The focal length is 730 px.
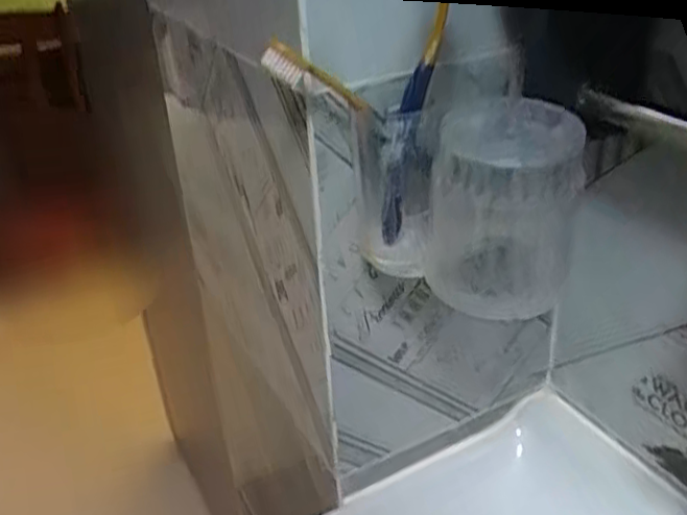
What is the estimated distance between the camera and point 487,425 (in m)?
0.624

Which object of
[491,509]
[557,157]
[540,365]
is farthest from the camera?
[540,365]

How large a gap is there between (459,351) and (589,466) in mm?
137

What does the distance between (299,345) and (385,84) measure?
197 millimetres

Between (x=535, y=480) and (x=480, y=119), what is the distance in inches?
13.14

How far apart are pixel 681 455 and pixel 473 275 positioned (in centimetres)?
26.2

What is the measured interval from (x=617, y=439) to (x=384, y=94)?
0.339 metres

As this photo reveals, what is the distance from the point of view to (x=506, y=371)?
607 millimetres

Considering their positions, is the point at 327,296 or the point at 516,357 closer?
the point at 327,296

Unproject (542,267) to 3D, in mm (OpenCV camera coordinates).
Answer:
(101, 5, 371)

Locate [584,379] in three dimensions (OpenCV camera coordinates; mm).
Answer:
(195, 99, 592)

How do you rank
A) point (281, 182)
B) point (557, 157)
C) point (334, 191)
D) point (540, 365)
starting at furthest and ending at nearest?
point (540, 365)
point (281, 182)
point (334, 191)
point (557, 157)

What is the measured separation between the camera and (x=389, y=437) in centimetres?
57.1

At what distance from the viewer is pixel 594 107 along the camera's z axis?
45.2 centimetres

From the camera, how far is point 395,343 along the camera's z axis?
0.528m

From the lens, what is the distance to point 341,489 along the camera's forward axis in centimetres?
56.5

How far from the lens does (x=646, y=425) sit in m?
0.548

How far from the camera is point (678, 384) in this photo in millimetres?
509

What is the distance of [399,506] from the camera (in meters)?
0.567

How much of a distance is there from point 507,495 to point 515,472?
0.021 meters

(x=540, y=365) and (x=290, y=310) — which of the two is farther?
(x=540, y=365)

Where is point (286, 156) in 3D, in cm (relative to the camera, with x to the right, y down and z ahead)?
(-3.7, -6.5, 46.8)
